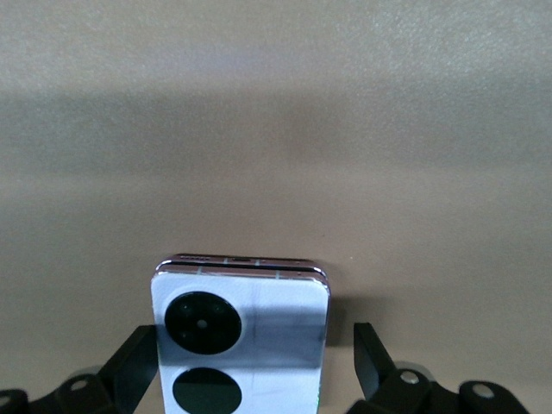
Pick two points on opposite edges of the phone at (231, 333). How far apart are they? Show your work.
Real span ≈ 6.9 cm
Opposite edges: (157, 333), (325, 333)
Span in pixels = 325 - 157 = 168 px
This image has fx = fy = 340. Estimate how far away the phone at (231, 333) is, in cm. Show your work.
Distance = focal length × real span / span in pixels = 340 × 6.9 / 168 = 14.0 cm
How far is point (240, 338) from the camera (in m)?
0.136
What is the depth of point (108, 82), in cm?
12.2
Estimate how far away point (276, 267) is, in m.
0.136
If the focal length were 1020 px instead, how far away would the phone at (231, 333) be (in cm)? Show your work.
Distance = focal length × real span / span in pixels = 1020 × 6.9 / 168 = 41.9 cm
